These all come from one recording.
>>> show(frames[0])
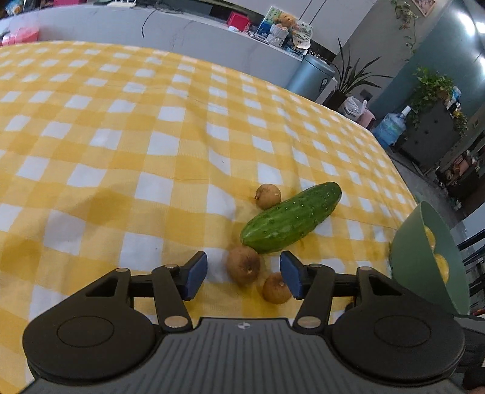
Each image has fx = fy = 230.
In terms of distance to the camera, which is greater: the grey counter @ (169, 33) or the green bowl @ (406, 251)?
the grey counter
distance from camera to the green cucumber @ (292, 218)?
approx. 18.5 centimetres
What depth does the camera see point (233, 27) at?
approx. 123.4 centimetres
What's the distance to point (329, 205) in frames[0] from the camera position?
approx. 22.3 centimetres
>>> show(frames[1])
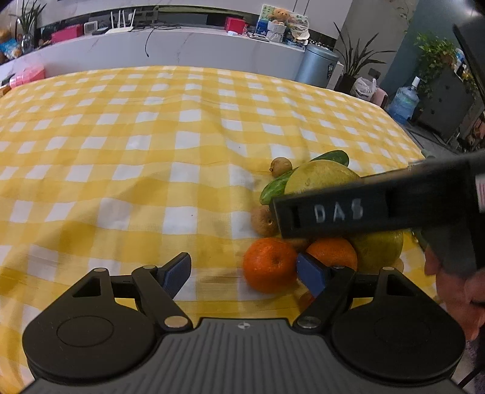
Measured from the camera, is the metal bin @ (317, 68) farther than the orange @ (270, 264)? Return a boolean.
true
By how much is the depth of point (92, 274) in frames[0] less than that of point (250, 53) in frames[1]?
124.8 centimetres
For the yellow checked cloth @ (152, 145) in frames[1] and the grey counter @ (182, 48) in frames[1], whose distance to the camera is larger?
the grey counter
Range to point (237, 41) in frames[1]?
approx. 128.6 centimetres
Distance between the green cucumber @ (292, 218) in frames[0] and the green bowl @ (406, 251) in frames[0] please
approx. 18.1 centimetres
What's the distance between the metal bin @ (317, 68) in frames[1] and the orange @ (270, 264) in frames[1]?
approx. 160.5 centimetres
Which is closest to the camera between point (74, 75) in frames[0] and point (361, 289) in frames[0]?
point (361, 289) in frames[0]
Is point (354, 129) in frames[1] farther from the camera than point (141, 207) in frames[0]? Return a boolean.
true
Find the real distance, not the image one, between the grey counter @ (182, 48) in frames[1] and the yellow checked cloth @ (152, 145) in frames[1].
approx. 144.0 centimetres
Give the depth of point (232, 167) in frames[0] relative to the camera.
approx. 24.0 centimetres
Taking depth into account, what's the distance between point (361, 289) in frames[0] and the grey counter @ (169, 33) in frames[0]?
approx. 162.5 centimetres
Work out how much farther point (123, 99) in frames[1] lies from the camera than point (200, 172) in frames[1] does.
approx. 7.2 centimetres
